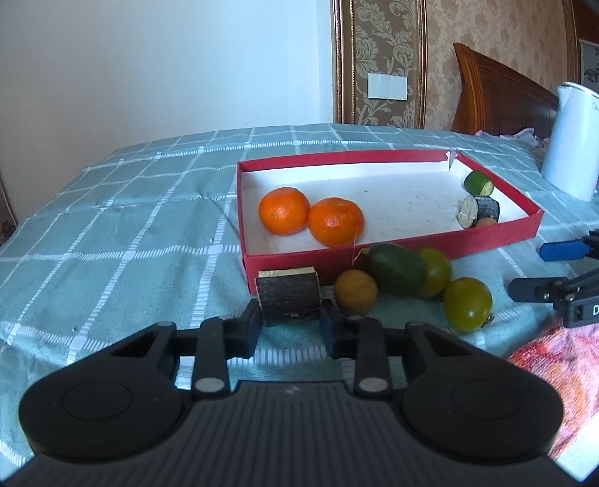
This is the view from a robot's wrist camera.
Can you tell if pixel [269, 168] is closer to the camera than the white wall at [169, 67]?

yep

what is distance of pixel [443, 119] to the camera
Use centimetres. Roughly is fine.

Maybe 103 cm.

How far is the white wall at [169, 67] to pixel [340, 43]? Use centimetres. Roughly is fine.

Close to 52 cm.

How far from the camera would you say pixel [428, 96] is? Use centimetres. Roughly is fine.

The camera is 95 cm from pixel [428, 96].

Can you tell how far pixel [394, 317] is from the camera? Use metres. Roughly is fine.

0.16 m.

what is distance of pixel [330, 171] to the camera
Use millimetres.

Maybe 340 mm.

